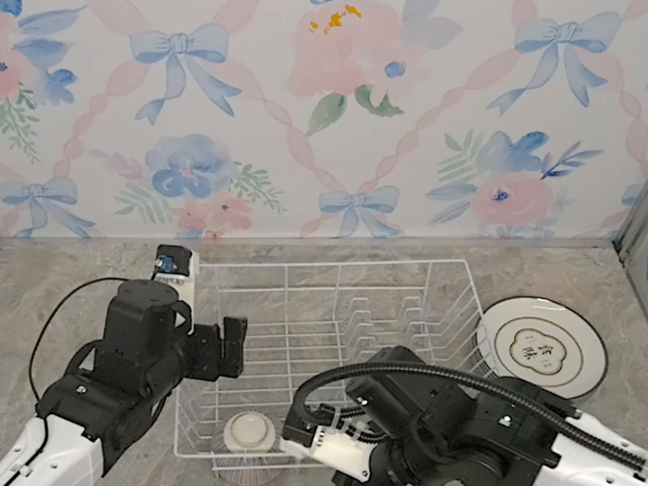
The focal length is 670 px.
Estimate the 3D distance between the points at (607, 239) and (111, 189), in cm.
92.4
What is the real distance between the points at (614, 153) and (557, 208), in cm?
13.2
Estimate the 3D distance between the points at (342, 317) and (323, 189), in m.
0.230
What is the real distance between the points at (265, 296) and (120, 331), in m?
0.576
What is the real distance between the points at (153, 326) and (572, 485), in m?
0.363
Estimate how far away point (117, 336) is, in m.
0.602
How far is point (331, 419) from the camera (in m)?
0.615
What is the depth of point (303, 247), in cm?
122.8
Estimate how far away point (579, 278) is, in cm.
118.3
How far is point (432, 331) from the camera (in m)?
1.095
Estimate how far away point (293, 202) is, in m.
1.198
